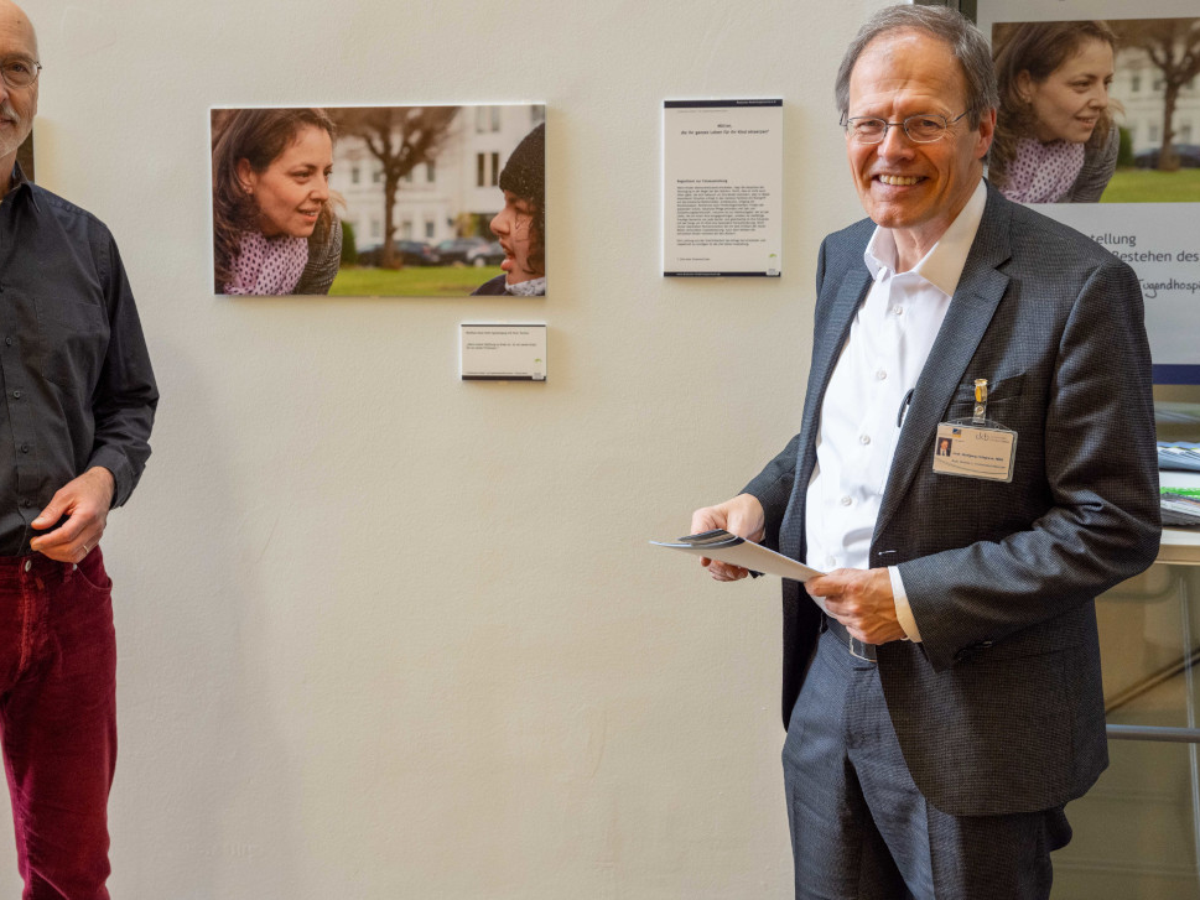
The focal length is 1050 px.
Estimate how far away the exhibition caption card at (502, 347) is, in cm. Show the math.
Endpoints: (459, 351), (546, 352)
True span ≈ 17.9 cm
Span in the image = √((546 - 459)² + (352 - 351)²) = 87 px
Depth = focal length × true span / span in the image = 1050 × 17.9 / 87 = 216.0 cm
